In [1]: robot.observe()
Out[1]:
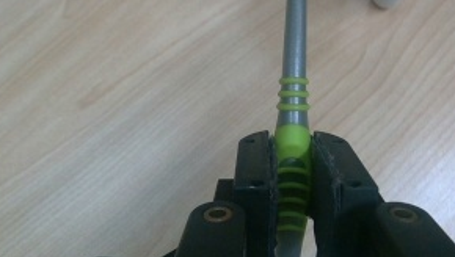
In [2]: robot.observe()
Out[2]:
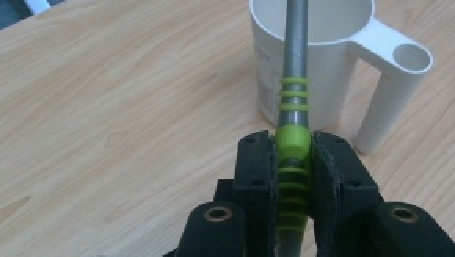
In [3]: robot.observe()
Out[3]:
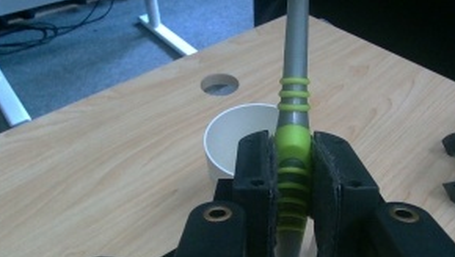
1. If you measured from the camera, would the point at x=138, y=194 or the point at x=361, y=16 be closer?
point at x=138, y=194
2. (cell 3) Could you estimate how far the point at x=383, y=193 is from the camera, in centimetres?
31.4
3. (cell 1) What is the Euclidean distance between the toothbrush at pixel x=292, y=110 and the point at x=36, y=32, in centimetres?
19.9
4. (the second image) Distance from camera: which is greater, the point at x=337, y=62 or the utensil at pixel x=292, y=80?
point at x=337, y=62
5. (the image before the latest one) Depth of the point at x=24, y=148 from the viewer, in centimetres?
28.8
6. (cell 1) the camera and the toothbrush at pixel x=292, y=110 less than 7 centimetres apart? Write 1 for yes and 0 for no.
0
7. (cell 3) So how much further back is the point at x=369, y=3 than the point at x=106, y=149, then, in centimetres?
87.8
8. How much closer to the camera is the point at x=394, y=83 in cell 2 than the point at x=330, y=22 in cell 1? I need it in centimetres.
3.3
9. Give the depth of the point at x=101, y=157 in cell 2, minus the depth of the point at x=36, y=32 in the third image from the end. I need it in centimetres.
4.4
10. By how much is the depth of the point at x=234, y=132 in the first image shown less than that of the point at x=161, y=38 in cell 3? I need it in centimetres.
151.5
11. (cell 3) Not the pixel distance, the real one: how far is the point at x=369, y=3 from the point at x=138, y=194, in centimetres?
122.3
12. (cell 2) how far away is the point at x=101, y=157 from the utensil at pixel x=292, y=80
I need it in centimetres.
21.1
